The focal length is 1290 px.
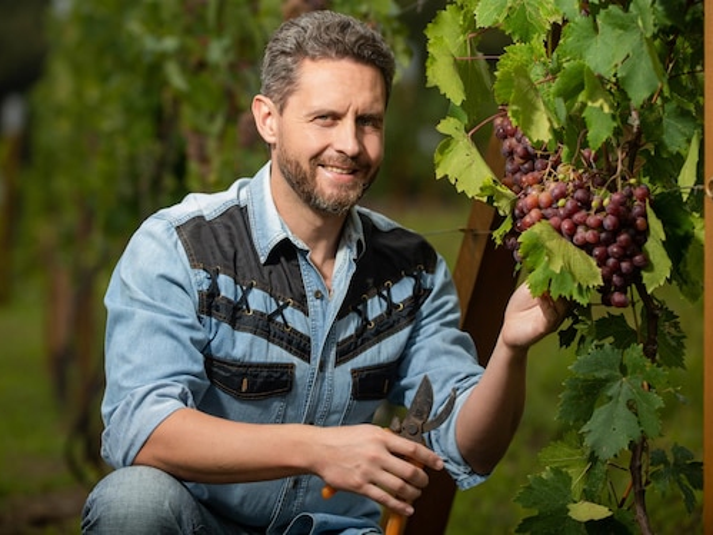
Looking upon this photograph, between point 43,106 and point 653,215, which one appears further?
point 43,106

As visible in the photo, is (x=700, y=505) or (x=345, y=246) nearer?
(x=345, y=246)

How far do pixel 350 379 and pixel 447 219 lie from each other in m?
9.91

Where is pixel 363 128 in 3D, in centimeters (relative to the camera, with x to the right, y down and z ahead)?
(1, -28, 260)

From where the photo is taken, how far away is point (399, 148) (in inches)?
710

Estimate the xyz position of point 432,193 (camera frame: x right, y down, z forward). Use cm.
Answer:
(108, -105, 1840)

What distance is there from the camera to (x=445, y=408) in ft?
7.98

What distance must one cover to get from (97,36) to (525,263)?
6.09 meters

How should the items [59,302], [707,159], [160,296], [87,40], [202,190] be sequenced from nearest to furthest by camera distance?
[707,159] → [160,296] → [202,190] → [87,40] → [59,302]

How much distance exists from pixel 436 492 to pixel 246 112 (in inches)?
77.1

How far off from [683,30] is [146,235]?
113cm

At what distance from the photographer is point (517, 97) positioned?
2.16 meters

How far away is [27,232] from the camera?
15.3m

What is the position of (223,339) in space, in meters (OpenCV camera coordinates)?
(-0.27, 0.15, 2.59)

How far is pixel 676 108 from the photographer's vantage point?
7.19 feet

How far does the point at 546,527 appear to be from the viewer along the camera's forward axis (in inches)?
92.3

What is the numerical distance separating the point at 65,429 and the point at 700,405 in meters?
6.13

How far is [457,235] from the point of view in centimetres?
408

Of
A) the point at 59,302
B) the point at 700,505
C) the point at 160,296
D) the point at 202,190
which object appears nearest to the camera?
the point at 160,296

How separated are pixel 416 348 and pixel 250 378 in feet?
1.30

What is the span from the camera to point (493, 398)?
8.01 feet

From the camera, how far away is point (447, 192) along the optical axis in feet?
60.0

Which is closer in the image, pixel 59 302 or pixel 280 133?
pixel 280 133
